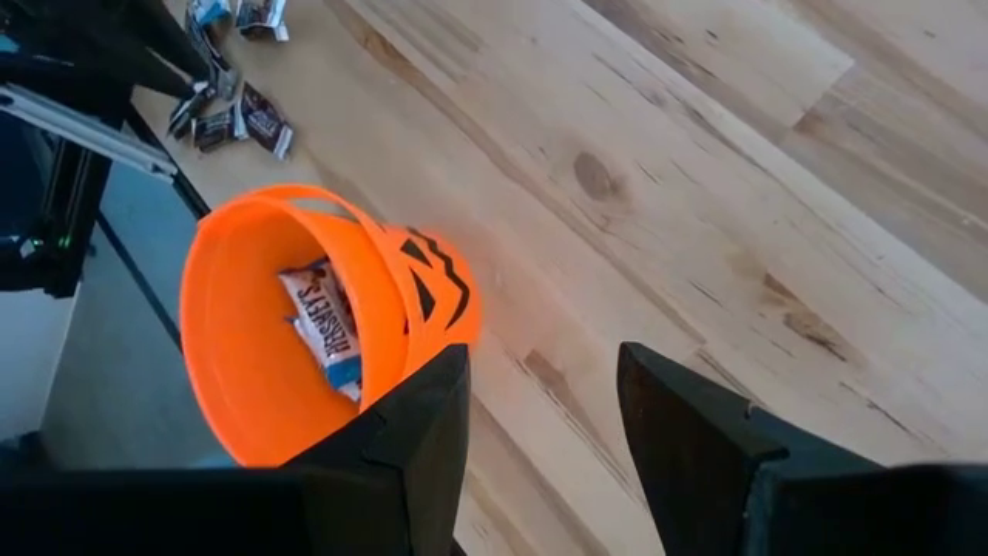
Report fingertip-to-orange basket at x=272, y=406 range. Report lengths in centimeters.
I'd put it at 24.7 cm.
sideways move needed to align with the dark brown candy bar at x=269, y=128? Report lengths in centimeters.
19.6 cm left, approximately.
Along the gripper's pointing direction, would the dark brown candy bar at x=269, y=128 lie beyond a 17 cm advance? Answer yes or no.
yes
